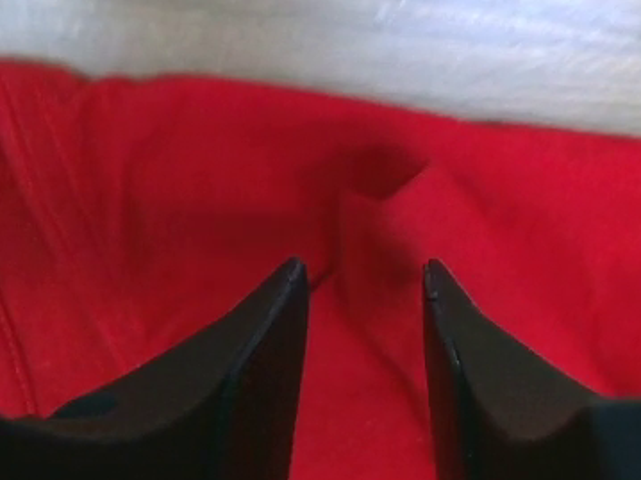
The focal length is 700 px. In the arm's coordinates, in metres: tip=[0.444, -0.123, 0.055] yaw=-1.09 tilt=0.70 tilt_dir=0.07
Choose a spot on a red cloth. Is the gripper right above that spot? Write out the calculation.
Red cloth: pixel (74, 222)
Where the gripper would land: (326, 233)
Offset right in the image ≈ -0.057 m
Offset up in the image ≈ 0.009 m
Image right, in the arm's axes = (cos(yaw), sin(yaw)) = (cos(-1.09), sin(-1.09)) = (0.462, -0.887)
Image up, in the arm's axes = (-sin(yaw), cos(yaw)) = (0.887, 0.462)
Move = offset right · image right + offset up · image up = -0.057 · (0.462, -0.887) + 0.009 · (0.887, 0.462) = (-0.018, 0.055) m
Goal = tip + move = (0.444, -0.123) + (-0.018, 0.055) = (0.426, -0.068) m
Distance to move = √((-0.018)² + 0.055²) = 0.058 m
Lined up (within 0.02 m)? 0.058 ≥ 0.02, so no
